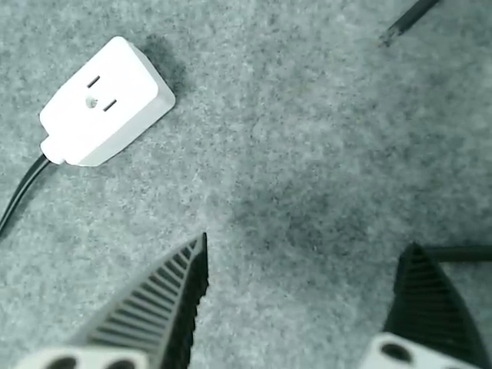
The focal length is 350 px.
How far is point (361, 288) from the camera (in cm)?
11.6
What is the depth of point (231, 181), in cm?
12.1
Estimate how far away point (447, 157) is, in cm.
11.2
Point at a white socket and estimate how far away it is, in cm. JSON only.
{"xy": [104, 100], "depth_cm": 10.9}
